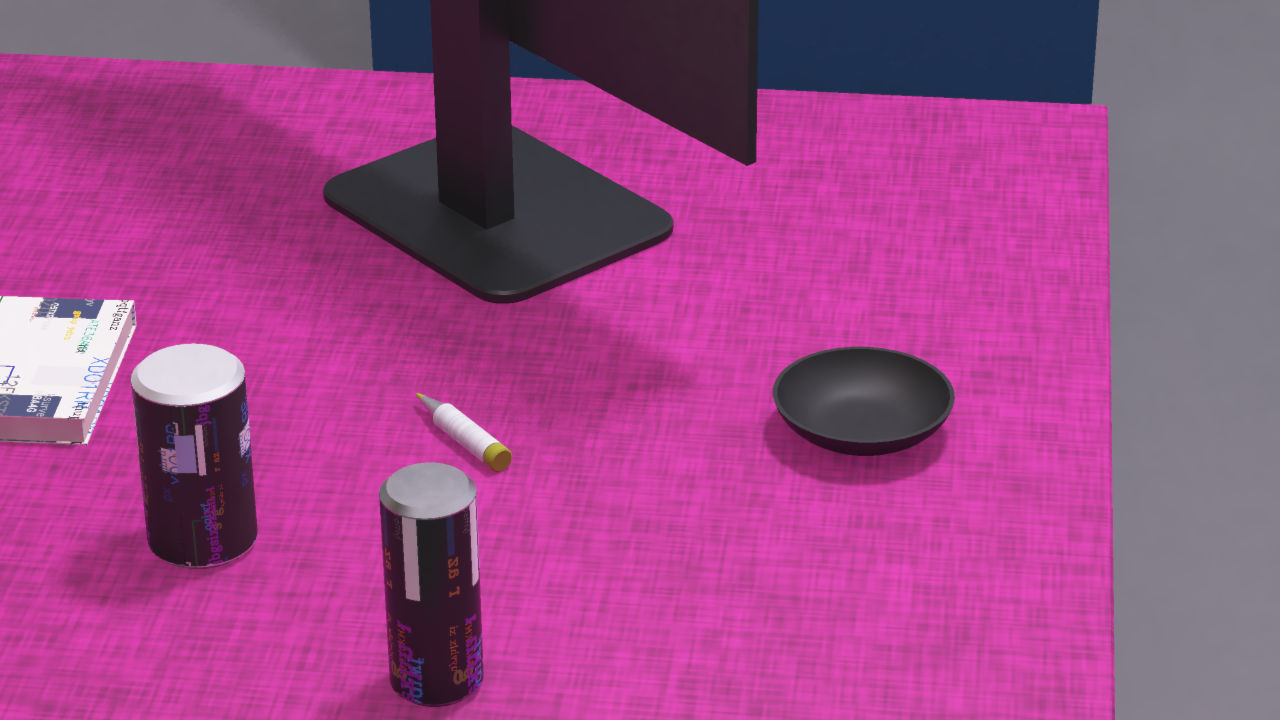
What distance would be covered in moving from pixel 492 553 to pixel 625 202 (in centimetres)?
43.0

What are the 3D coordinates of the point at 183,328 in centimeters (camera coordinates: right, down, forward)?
(-30.6, -2.1, 216.5)

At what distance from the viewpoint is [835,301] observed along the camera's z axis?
219.1 cm

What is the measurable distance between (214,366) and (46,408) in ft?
0.661

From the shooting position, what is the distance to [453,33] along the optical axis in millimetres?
2205

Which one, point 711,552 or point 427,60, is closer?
point 711,552

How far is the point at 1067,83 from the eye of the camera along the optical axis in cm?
368.4

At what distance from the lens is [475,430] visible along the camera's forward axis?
2.024 metres

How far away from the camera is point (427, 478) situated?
176.3 cm

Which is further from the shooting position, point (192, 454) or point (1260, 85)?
point (1260, 85)

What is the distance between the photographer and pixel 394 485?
1.757 m

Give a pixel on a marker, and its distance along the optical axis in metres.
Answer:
(468, 434), 2.023 metres

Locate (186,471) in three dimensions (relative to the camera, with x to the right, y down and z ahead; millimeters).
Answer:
(-265, 65, 1883)

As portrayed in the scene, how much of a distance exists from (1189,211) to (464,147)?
1.535 metres

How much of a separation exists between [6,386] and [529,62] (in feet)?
5.730

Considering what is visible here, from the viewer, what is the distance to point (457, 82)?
2.223 meters

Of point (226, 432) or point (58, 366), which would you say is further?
point (58, 366)

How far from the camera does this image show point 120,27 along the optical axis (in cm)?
401.7
